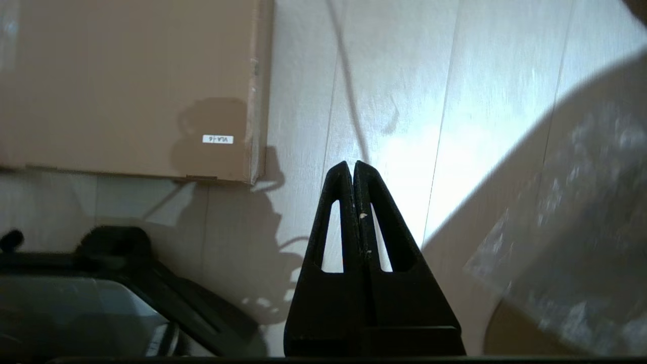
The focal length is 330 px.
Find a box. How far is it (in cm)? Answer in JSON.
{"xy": [135, 76], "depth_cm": 45.9}
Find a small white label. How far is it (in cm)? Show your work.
Pixel: (214, 139)
Edges: (202, 138), (233, 139)
Apparent size = √((233 - 202)² + (139 - 138)²) = 31 px
Physical size ≈ 4.3 cm
Depth = focal length × physical size / apparent size = 330 × 4.3 / 31 = 45.8 cm
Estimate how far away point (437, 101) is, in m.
0.651
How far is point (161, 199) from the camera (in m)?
0.616
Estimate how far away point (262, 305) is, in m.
0.635
